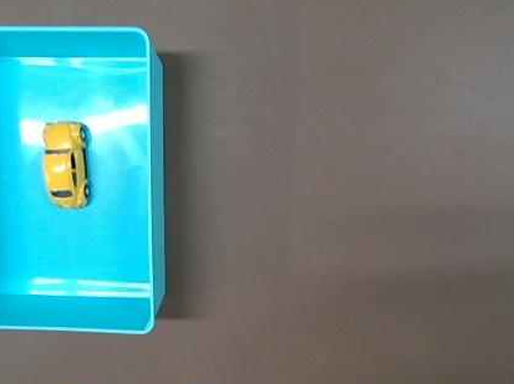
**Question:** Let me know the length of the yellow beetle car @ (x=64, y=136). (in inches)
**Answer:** 4.1 inches.

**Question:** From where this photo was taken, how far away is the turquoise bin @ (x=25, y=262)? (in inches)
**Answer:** 24.6 inches.

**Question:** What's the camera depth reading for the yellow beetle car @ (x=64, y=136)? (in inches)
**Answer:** 22.4 inches.

